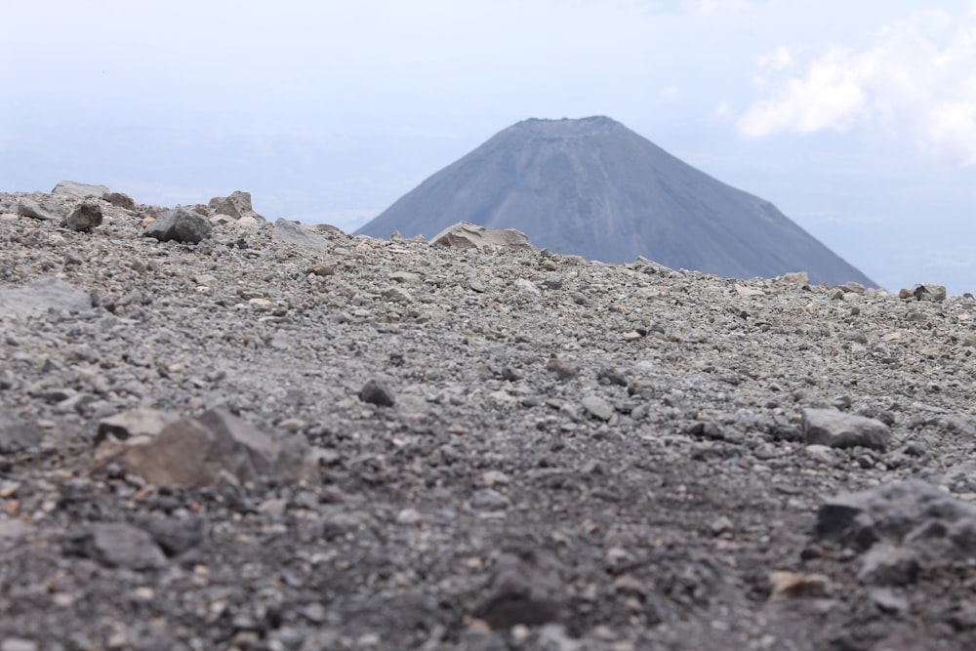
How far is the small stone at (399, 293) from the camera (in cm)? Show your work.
Edges: (381, 293), (413, 298)
Actual size ≈ 37.0 cm
Size in pixels = √((413 - 381)² + (298 - 293)²) = 32 px
Focal length ≈ 930 px
Distance = focal length × actual size / size in pixels = 930 × 37.0 / 32 = 1075.3 cm
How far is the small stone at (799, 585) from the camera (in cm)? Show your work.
Edges: (768, 580), (830, 585)
Actual size ≈ 30.9 cm
Size in pixels = √((830 - 768)² + (585 - 580)²) = 62 px
Distance = focal length × actual size / size in pixels = 930 × 30.9 / 62 = 463.5 cm
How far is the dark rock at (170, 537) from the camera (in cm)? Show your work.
Edges: (138, 525), (203, 528)
Actual size ≈ 32.1 cm
Size in pixels = √((203 - 138)² + (528 - 525)²) = 65 px
Distance = focal length × actual size / size in pixels = 930 × 32.1 / 65 = 459.3 cm
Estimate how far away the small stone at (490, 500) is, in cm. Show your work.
Edges: (469, 500), (510, 500)
Actual size ≈ 24.2 cm
Size in pixels = 510 - 469 = 41 px
Distance = focal length × actual size / size in pixels = 930 × 24.2 / 41 = 548.9 cm
